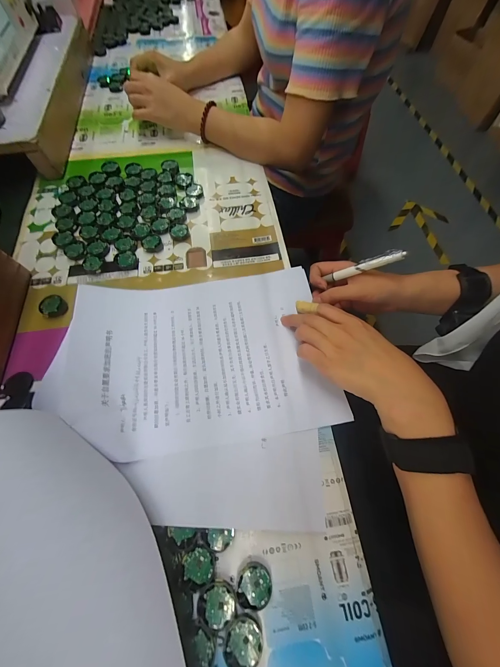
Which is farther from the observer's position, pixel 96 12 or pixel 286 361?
pixel 96 12

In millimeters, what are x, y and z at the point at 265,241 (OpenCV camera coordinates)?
(24, -141, 393)

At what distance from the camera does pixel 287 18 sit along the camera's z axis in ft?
1.303

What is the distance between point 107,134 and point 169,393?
542 mm

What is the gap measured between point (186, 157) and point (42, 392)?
17.97 inches

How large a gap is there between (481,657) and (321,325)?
0.861 ft

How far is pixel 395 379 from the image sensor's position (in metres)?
0.223

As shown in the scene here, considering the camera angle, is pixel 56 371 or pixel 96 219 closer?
pixel 56 371

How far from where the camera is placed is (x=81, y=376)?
26.8 centimetres

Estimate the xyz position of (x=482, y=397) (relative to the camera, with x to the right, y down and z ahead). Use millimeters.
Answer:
(278, 76, 309)

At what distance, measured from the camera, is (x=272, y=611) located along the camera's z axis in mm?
216

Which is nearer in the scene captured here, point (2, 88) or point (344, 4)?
point (344, 4)

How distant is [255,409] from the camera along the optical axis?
0.287 meters

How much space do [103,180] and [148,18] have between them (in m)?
0.688

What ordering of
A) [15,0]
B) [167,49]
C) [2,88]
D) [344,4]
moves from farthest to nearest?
[167,49], [15,0], [2,88], [344,4]

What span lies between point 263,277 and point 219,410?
19.0 centimetres

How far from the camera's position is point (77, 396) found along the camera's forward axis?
0.838 ft

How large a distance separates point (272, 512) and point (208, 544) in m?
0.063

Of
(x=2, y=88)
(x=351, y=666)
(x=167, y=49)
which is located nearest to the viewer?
(x=351, y=666)

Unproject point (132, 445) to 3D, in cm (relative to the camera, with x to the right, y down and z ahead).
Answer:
(-11.7, 11.2, 25.7)

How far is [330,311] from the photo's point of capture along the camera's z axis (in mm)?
287

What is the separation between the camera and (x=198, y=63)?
1.788 feet

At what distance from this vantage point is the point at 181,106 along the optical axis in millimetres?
453
